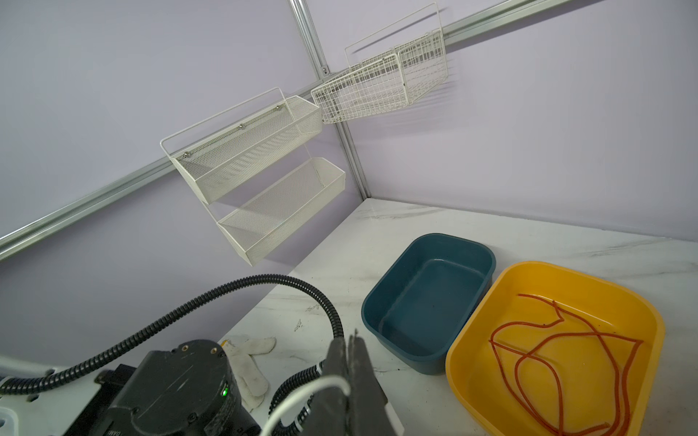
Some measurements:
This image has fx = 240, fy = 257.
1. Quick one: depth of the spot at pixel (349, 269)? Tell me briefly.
I'd say 25.2 inches.
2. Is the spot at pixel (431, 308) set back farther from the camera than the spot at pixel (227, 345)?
Nope
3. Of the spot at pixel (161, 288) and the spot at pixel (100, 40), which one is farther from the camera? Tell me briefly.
The more distant is the spot at pixel (161, 288).
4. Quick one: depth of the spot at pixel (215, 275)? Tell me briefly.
It's roughly 25.1 inches from the lens.
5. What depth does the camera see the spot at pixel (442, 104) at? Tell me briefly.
That's 22.5 inches.
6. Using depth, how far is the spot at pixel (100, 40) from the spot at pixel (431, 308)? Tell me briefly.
Close to 30.5 inches.
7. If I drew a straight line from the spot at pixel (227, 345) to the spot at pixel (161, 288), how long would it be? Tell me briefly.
Approximately 7.7 inches.
